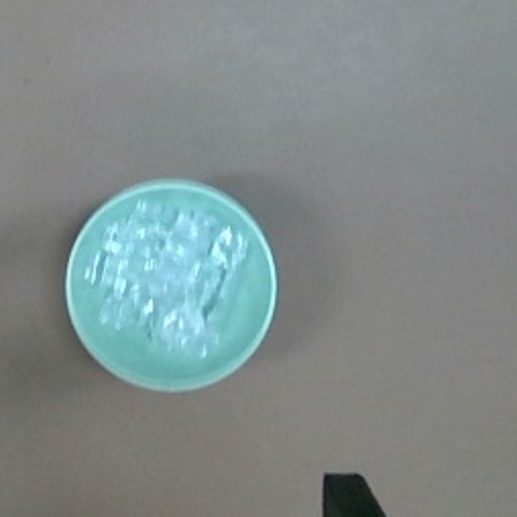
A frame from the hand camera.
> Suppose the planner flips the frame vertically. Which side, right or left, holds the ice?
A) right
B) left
B) left
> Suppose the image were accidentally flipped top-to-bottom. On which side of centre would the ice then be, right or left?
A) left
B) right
A) left
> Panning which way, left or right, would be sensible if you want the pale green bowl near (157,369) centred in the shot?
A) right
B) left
B) left
